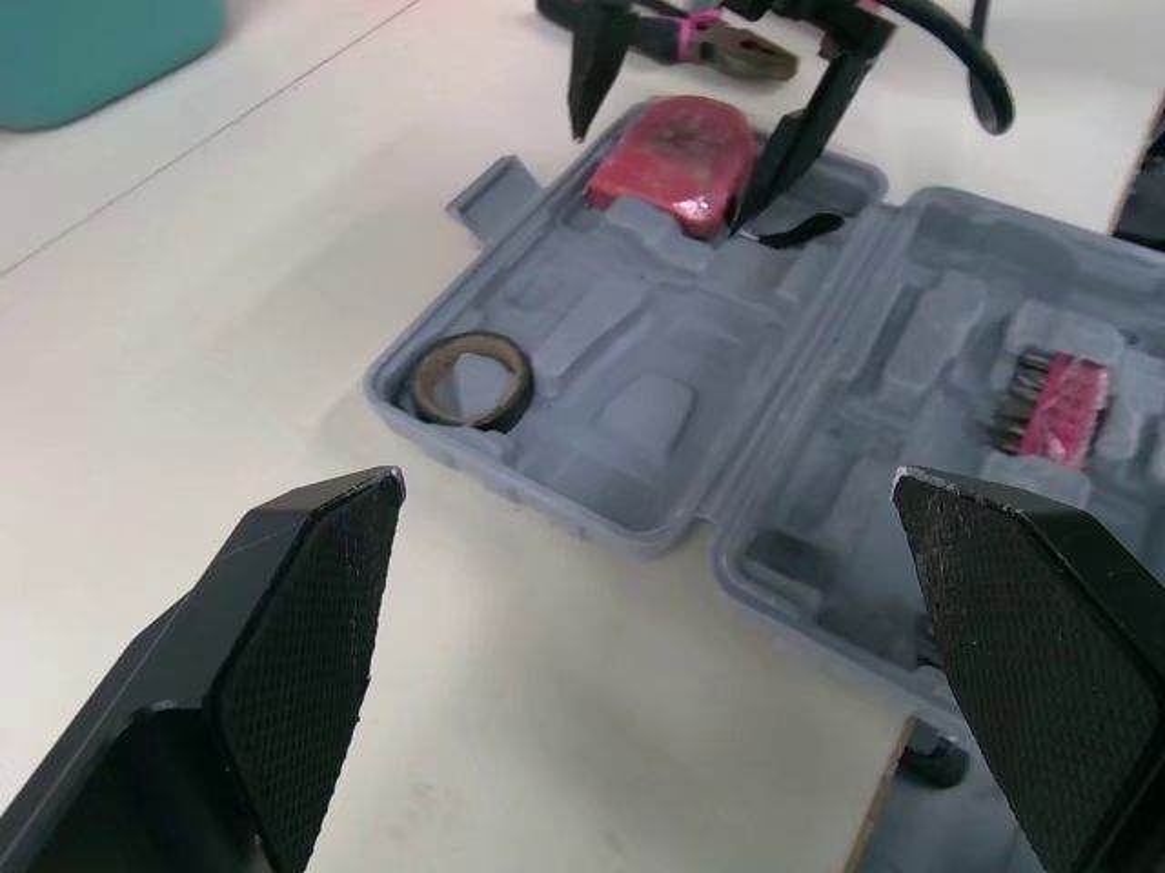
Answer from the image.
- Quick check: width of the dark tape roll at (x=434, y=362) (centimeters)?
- 4.3 cm
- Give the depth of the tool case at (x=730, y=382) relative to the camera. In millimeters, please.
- 252 mm
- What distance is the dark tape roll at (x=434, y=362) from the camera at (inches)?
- 10.0 in
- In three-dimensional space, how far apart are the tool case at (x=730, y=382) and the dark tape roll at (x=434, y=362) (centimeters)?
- 10.4 cm
